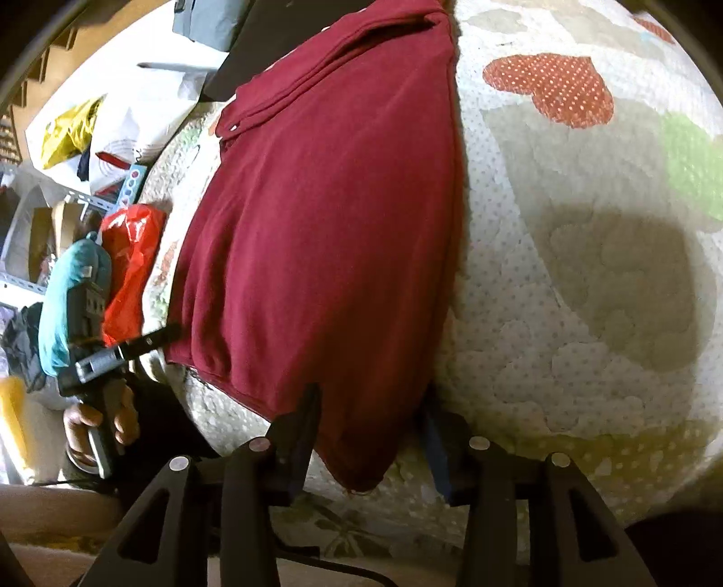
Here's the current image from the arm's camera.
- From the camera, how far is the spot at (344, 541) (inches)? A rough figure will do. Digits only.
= 9
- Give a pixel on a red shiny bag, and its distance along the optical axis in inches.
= (131, 267), 17 in
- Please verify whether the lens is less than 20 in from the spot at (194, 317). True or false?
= true
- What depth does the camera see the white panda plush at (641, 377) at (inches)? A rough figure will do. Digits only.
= not in frame
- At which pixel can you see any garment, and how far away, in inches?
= (330, 203), 6 in
